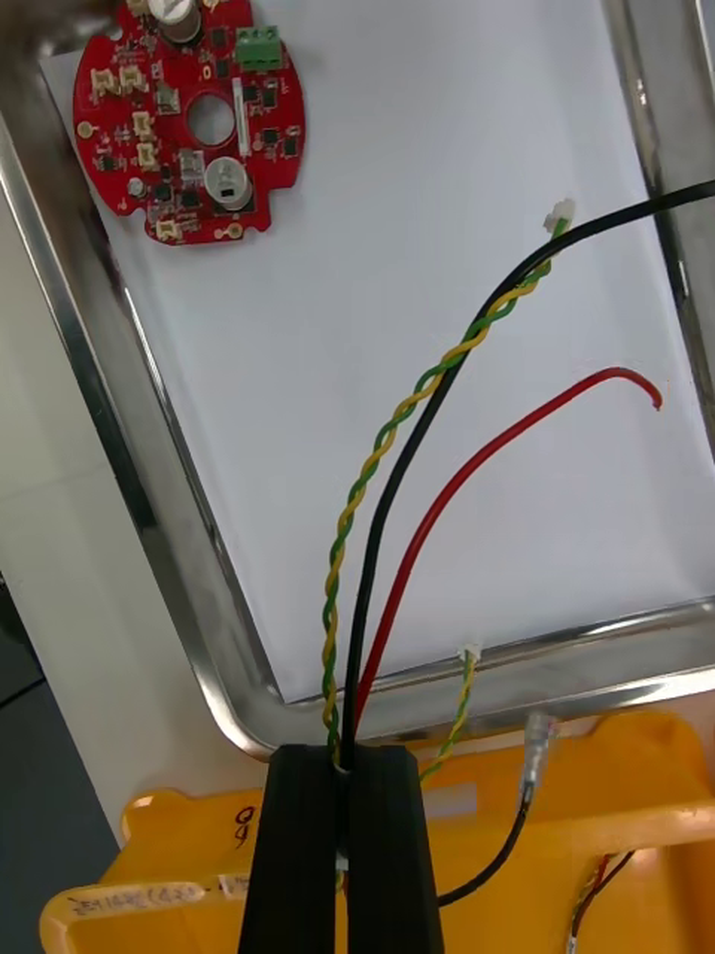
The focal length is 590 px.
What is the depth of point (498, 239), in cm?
23.1
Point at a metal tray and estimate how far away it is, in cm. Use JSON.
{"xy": [133, 491], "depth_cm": 24.2}
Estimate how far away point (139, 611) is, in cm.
29.1
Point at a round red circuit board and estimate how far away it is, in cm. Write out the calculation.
Pixel: (188, 128)
Opposite edges: (73, 122), (306, 122)
Size in pixels = 306 - 73 = 233 px
Real size ≈ 9.1 cm
Depth = focal length · real size / size in pixels = 590 · 9.1 / 233 = 23.0 cm
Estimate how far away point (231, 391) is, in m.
0.257
